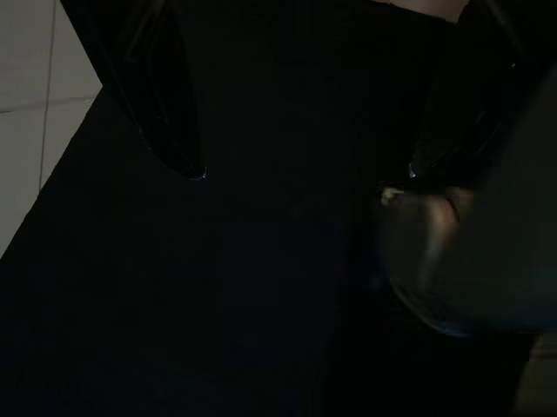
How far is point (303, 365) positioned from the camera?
0.528 m
